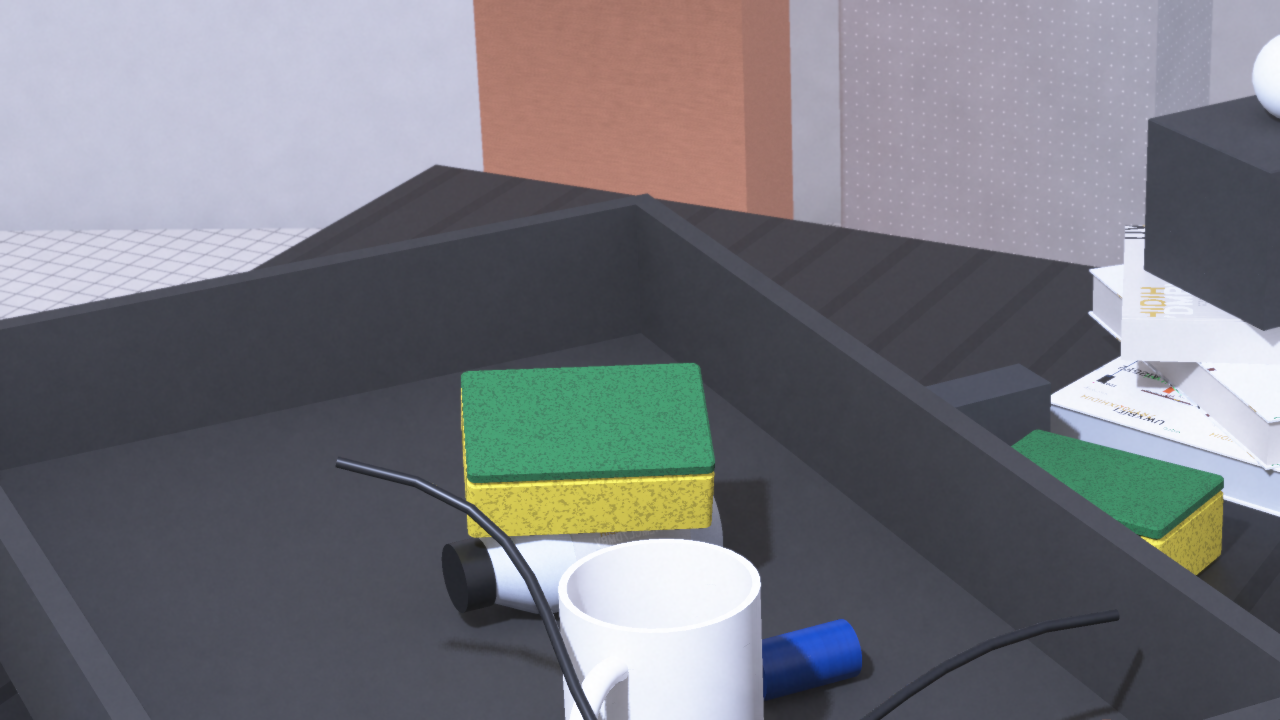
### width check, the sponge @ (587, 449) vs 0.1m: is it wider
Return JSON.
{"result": false}

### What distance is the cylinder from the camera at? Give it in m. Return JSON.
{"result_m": 1.21}

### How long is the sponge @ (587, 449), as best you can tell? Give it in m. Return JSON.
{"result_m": 0.10}

